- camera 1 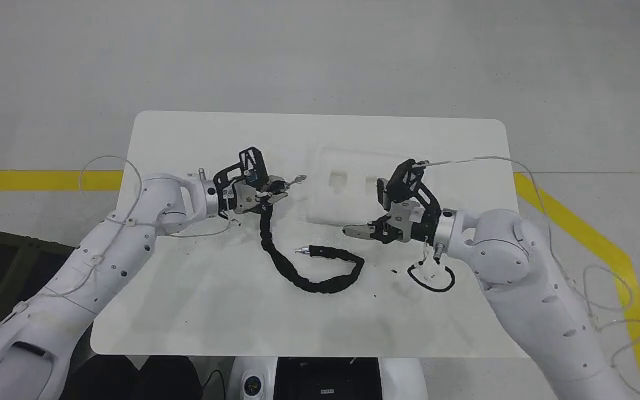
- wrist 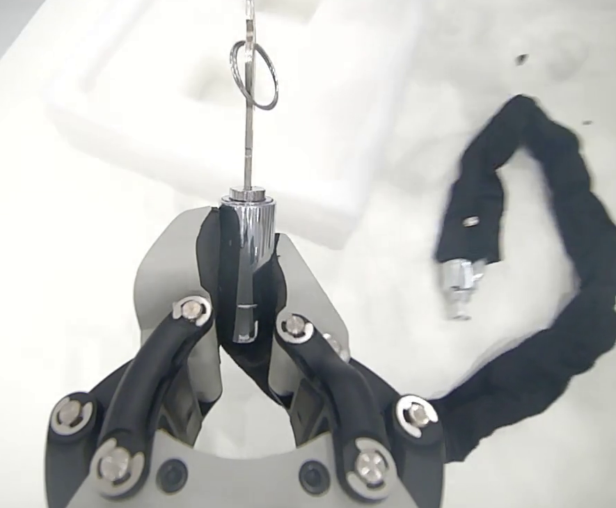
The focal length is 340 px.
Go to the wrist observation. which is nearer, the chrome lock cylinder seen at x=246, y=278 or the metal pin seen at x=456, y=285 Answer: chrome lock cylinder
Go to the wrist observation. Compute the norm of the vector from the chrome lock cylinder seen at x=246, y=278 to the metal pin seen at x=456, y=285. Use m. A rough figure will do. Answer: 0.15
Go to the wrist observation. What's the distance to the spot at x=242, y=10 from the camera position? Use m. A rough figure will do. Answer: 0.22
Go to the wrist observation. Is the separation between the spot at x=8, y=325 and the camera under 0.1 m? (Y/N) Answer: N.
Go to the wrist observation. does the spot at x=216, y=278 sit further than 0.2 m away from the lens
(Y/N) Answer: N.
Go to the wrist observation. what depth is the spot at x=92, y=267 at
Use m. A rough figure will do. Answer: 0.18
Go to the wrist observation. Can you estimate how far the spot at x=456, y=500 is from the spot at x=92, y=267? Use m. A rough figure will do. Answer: 0.24
